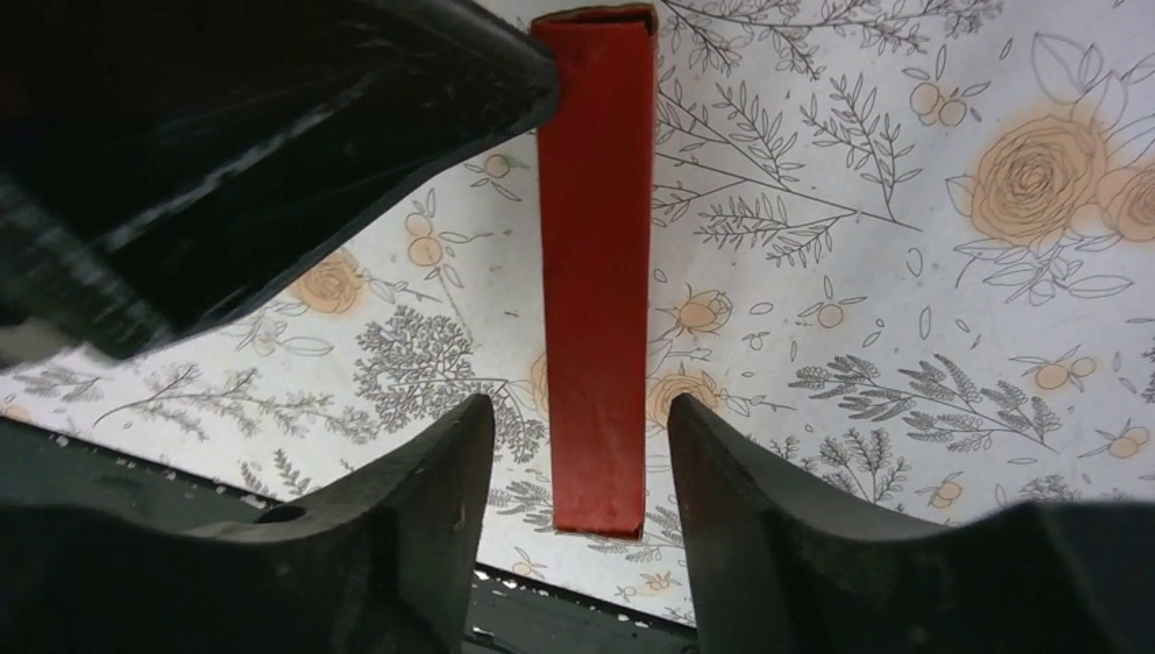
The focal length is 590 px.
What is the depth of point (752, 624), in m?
0.07
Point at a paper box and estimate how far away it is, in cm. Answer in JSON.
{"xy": [593, 273], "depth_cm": 13.1}
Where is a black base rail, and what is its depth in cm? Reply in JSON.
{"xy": [586, 620], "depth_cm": 28.7}
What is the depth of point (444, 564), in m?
0.10
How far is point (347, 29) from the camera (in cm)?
8.1
